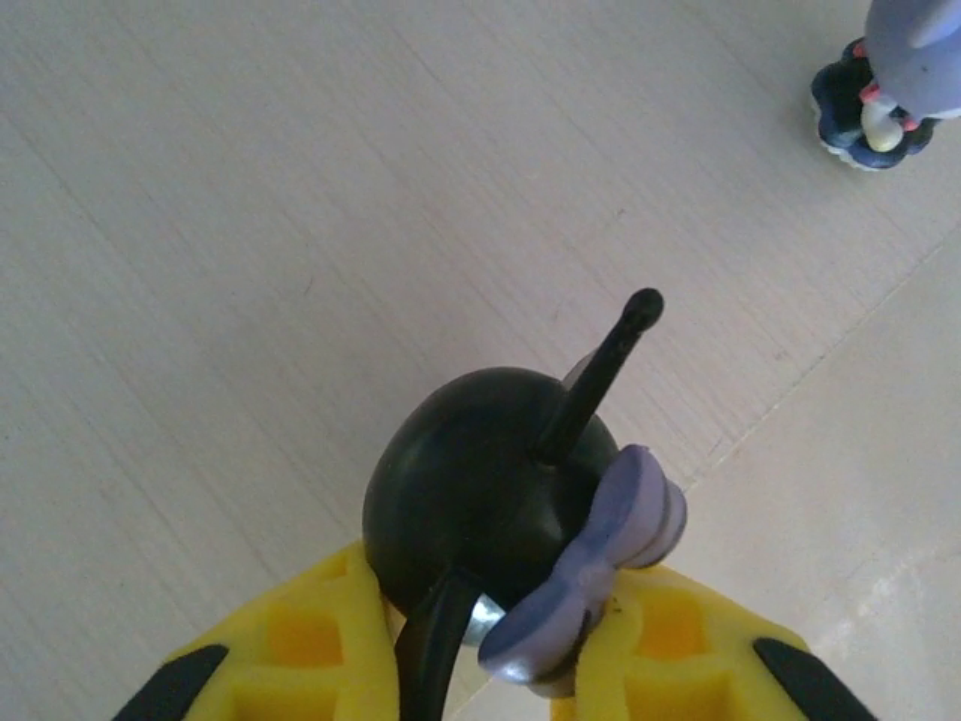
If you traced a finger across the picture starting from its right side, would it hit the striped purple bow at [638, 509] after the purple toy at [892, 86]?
yes
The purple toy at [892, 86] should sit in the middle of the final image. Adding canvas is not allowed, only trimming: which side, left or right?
left
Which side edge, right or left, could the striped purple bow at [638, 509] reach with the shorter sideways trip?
right
